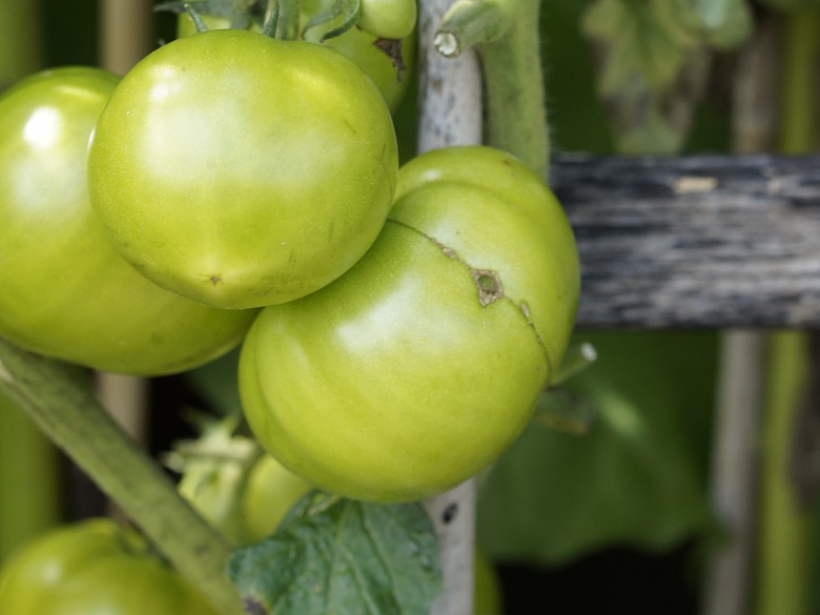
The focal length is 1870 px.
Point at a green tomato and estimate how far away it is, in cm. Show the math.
Position in the image: (422, 335)
Edges: (298, 473), (548, 190)
Span in the image = √((548 − 298)² + (473 − 190)²) = 378 px
Physical span ≈ 7.1 cm
Distance = focal length × physical span / span in the image = 1870 × 7.1 / 378 = 35.1 cm
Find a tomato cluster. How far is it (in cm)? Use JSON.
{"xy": [278, 243], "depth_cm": 33.2}
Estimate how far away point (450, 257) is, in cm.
34.9
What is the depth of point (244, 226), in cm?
33.0
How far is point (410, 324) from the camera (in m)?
0.346
